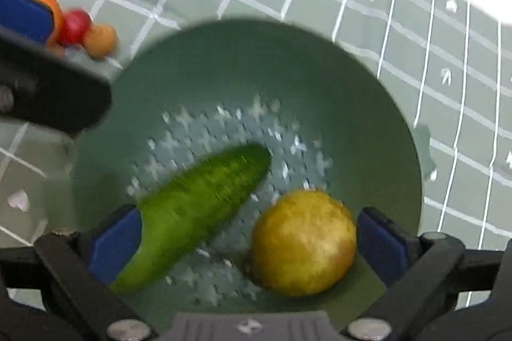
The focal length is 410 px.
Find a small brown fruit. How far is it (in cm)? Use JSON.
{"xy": [102, 40], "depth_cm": 28.6}
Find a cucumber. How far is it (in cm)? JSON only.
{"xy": [196, 206], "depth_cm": 21.4}
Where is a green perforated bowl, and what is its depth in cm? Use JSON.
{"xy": [371, 96], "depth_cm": 25.0}
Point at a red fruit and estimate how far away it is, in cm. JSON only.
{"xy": [75, 24], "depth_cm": 28.4}
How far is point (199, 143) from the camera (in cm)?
29.3
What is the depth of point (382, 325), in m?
0.057
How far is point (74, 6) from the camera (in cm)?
30.8
